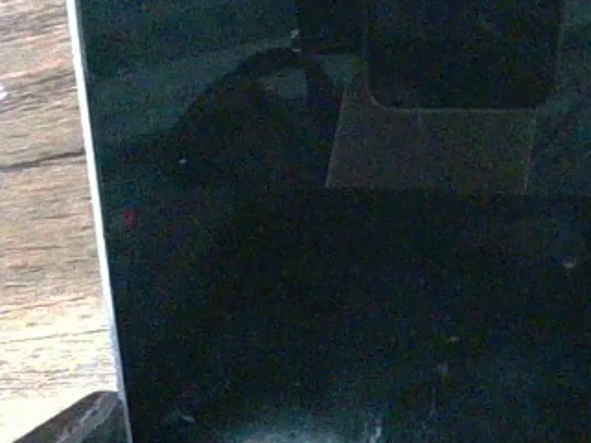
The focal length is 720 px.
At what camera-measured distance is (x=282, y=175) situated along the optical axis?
8.4 cm

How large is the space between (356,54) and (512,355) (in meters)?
0.040

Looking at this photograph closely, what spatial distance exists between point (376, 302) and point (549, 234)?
0.071 feet

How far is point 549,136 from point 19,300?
0.102 m

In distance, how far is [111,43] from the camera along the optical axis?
82 millimetres

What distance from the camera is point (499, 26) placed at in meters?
0.074

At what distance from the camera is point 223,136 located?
3.29 inches

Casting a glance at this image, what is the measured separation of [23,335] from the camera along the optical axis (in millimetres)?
142

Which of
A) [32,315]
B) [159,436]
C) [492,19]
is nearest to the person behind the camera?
[492,19]

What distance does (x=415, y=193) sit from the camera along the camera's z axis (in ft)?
0.267

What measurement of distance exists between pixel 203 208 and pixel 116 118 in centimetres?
1.4

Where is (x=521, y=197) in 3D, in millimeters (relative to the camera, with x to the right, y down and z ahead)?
(26, -3, 79)

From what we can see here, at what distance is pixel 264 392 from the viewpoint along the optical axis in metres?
0.091

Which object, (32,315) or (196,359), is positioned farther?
(32,315)

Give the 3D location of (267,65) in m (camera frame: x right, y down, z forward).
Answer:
(-0.003, -0.017, 0.081)

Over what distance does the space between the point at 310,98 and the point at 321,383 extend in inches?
1.36

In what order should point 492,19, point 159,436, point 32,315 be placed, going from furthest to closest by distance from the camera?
point 32,315
point 159,436
point 492,19

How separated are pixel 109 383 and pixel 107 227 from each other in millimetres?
59

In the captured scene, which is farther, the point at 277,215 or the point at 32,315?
the point at 32,315

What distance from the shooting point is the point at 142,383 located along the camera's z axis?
93mm

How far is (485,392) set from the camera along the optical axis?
3.37 inches

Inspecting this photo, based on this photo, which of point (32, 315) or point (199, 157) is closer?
point (199, 157)

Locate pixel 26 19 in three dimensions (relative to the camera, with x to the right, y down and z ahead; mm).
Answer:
(-42, -32, 117)
